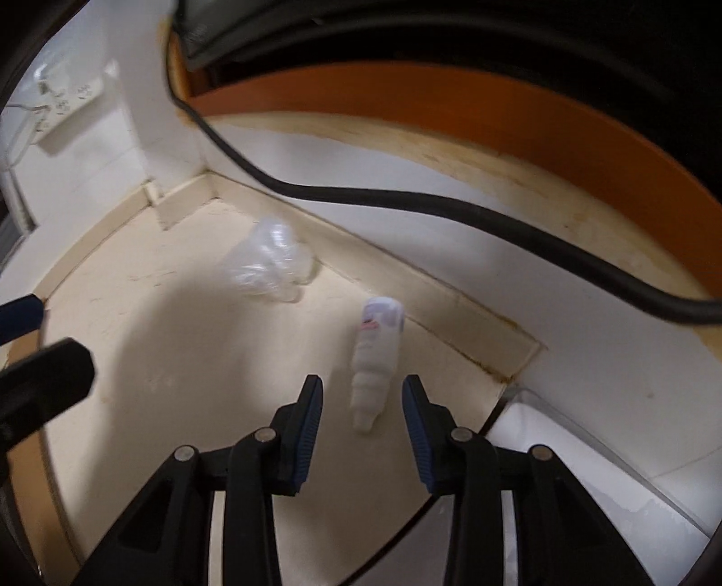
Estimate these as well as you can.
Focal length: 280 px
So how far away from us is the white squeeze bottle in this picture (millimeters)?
136

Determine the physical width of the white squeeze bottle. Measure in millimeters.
23

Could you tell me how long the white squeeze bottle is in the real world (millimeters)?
72

